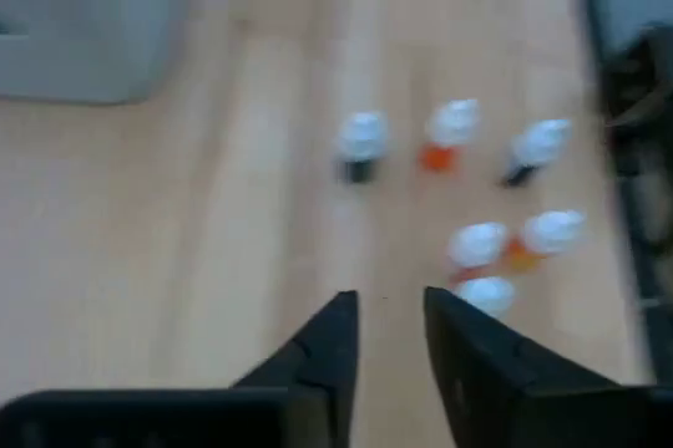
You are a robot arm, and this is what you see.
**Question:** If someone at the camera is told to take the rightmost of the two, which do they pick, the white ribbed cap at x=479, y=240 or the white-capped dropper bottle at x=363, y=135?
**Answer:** The white ribbed cap

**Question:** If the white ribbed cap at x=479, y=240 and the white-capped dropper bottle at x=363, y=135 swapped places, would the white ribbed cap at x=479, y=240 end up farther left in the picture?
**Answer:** Yes

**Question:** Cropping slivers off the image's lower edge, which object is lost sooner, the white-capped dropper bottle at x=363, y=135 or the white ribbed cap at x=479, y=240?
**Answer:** The white ribbed cap

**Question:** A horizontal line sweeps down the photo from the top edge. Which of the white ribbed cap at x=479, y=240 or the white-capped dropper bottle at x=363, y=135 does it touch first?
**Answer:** The white-capped dropper bottle

